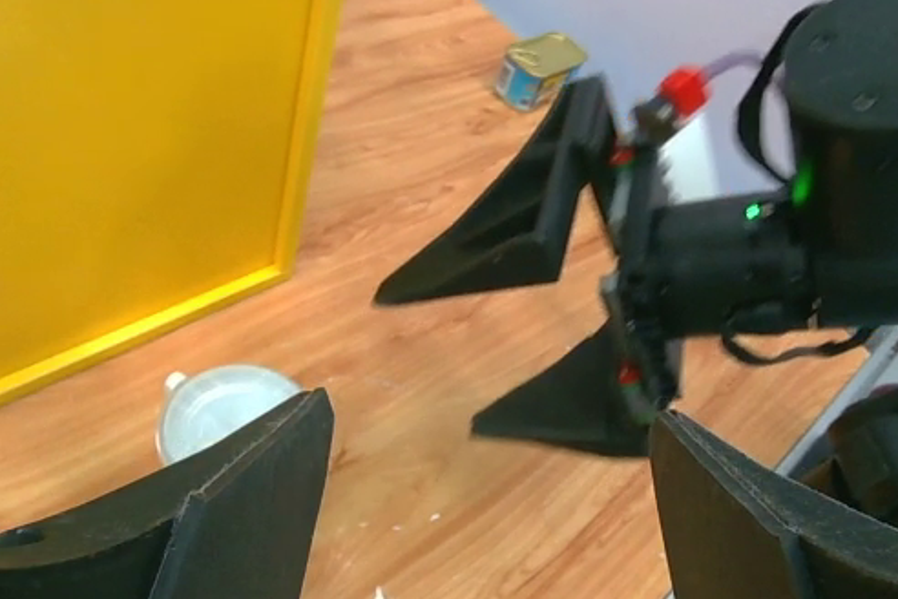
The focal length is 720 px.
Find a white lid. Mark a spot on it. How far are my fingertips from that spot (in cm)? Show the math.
Where the fingertips would meet: pixel (489, 420), depth ≈ 14.9 cm
White lid: pixel (212, 402), depth ≈ 30.2 cm
Ahead = object depth - fingertip depth = 30.2 - 14.9 = 15.3 cm
Right of the fingertips ≈ -11.8 cm
Down from the fingertips ≈ 1.2 cm
Total distance = √(ahead² + right² + down²) = √(15.3² + (-11.8)² + 1.2²) = 19.4 cm
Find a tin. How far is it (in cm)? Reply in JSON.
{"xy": [541, 64], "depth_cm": 74.2}
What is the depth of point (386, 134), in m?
0.669
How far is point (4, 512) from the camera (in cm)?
38.0
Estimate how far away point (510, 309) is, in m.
0.589
